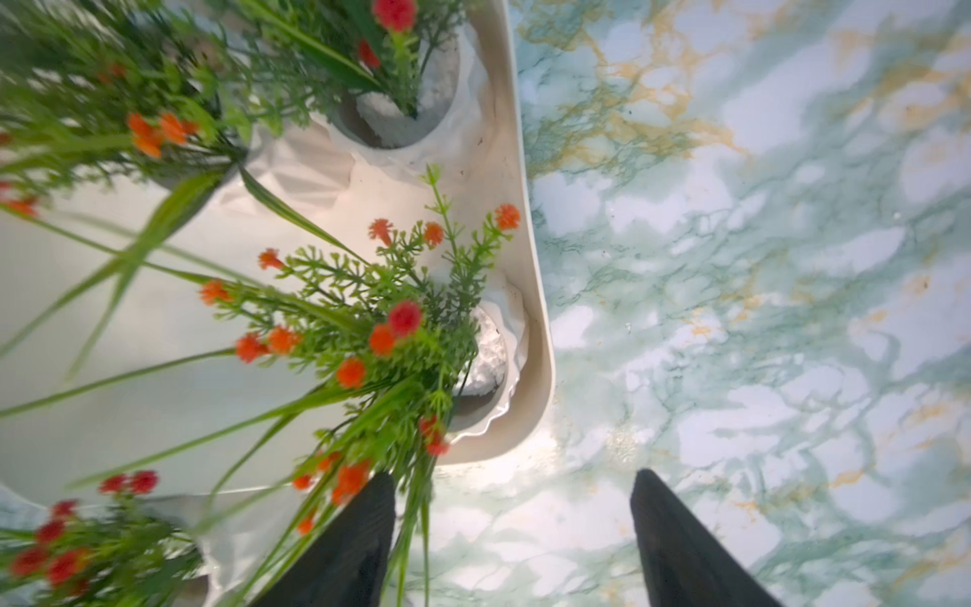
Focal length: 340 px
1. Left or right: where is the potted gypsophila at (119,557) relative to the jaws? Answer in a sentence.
The potted gypsophila at (119,557) lies to the gripper's left.
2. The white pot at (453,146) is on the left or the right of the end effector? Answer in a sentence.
To line up with the white pot at (453,146), the gripper must shift left.
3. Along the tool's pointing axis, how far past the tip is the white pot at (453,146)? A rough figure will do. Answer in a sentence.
Depth-wise, along the approach, the white pot at (453,146) lies in front of the fingers by 125 mm.
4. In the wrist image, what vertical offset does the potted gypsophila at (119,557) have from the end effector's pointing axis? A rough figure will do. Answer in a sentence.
In the wrist view, the vertical jog that puts the tool tip in line with the potted gypsophila at (119,557) is 123 mm down.
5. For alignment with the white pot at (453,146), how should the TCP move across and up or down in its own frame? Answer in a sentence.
To center the white pot at (453,146) on the tool axis, the gripper moves 28 mm left and 75 mm up.
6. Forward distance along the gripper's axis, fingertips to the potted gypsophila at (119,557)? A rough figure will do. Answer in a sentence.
Moving straight along its axis, the tool tip reaches the level of the potted gypsophila at (119,557) after 47 mm.
